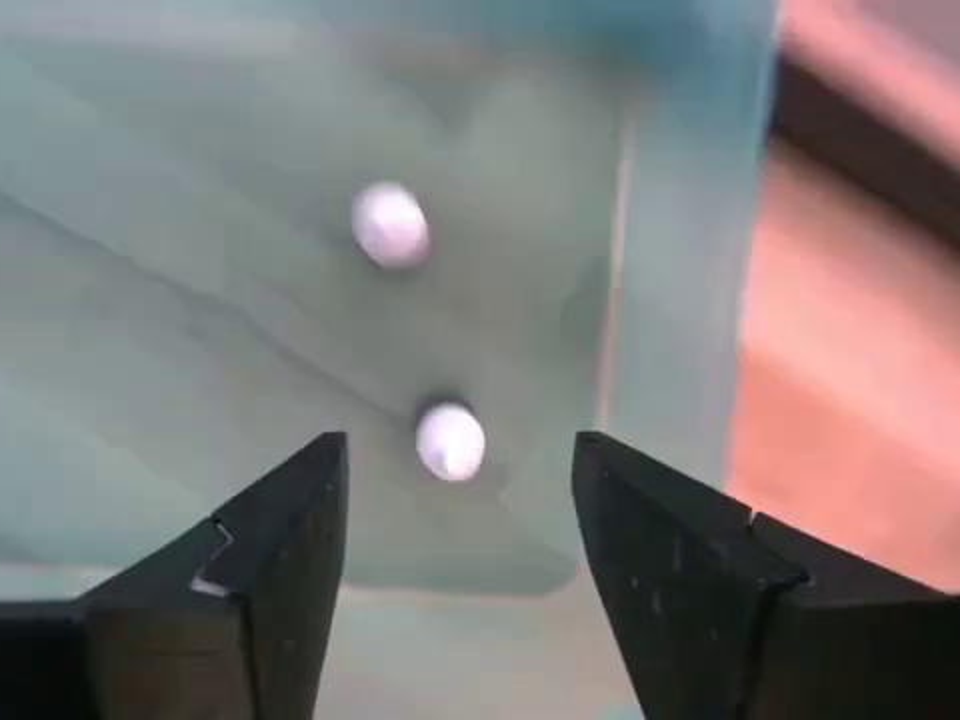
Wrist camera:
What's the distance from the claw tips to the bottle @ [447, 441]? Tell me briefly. 2.4 inches in a straight line.
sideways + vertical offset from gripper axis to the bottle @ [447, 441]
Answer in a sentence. It's 0.1 inches to the left and 1.0 inches down in the gripper's frame.
